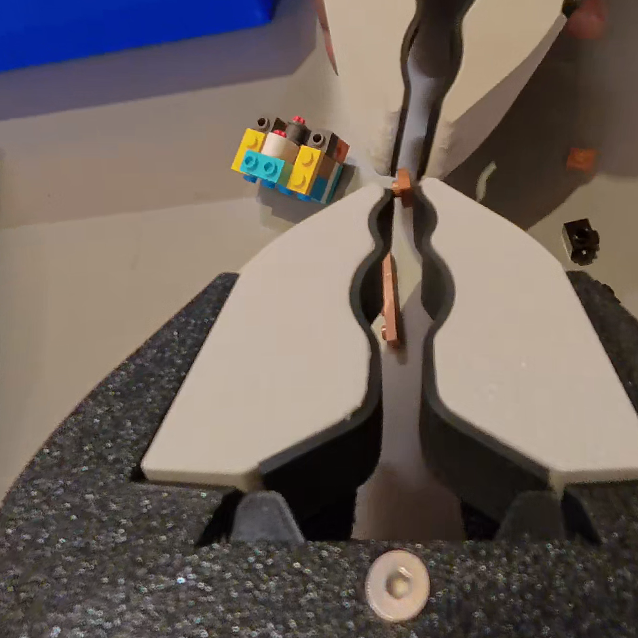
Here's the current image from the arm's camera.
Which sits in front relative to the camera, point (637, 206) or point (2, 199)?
point (637, 206)
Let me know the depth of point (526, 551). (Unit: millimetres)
54 millimeters
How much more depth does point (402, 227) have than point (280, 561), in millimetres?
125 millimeters
